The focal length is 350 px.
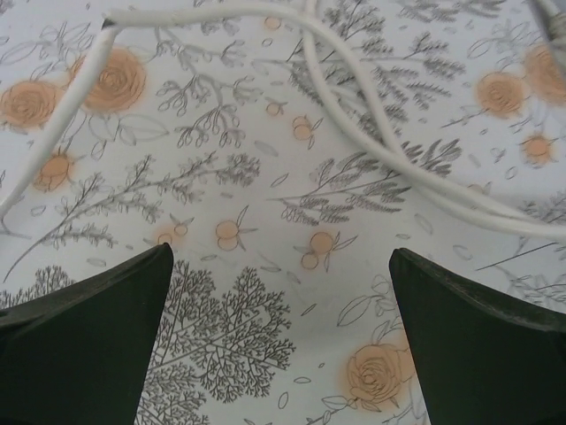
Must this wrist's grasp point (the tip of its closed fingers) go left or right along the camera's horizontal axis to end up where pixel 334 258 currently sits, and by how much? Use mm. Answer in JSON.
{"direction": "right", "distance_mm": 27}

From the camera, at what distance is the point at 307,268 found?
0.569 feet

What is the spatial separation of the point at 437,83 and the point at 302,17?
0.287ft

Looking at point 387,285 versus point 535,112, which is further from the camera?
point 535,112

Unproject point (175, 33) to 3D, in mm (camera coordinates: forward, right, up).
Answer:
(194, -61, 100)

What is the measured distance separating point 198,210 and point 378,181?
0.311 feet

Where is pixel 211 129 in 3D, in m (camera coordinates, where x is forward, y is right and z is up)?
(0.184, -0.039, 0.043)

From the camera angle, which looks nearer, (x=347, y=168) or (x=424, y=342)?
(x=424, y=342)

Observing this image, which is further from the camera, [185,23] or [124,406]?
[185,23]

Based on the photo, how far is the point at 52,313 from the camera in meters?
0.076

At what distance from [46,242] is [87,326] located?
10.3cm

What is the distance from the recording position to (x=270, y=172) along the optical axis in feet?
0.596

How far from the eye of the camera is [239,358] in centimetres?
16.2

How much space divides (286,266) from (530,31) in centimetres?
21.1

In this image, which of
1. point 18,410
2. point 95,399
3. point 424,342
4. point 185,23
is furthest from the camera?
point 185,23

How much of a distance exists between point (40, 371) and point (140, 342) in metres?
0.049

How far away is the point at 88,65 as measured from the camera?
0.504ft

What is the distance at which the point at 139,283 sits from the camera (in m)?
0.117

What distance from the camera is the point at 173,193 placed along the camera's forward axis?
17.5 cm

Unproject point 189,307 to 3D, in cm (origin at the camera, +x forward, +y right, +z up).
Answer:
(16.5, -4.5, -4.6)

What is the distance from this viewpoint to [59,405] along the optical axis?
0.255 feet

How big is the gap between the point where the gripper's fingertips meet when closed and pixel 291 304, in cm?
3.3

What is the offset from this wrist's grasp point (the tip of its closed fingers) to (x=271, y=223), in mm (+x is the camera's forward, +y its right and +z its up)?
(27, -5, 13)

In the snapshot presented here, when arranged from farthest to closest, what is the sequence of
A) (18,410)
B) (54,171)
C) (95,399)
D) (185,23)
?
(185,23), (54,171), (95,399), (18,410)

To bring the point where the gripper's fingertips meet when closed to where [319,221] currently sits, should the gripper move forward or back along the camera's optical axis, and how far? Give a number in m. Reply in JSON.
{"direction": "forward", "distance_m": 0.029}

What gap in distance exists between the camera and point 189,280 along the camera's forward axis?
16.7cm

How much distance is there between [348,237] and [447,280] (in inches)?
3.01
